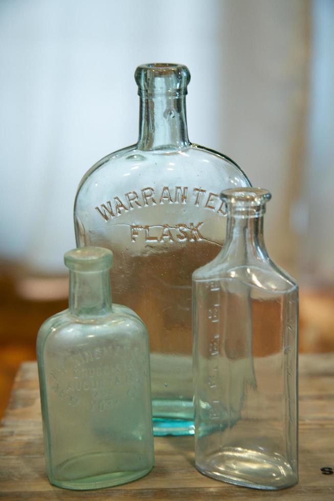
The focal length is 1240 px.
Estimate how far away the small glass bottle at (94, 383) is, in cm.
57.7
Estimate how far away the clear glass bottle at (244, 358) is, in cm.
58.2
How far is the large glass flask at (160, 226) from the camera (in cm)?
62.2
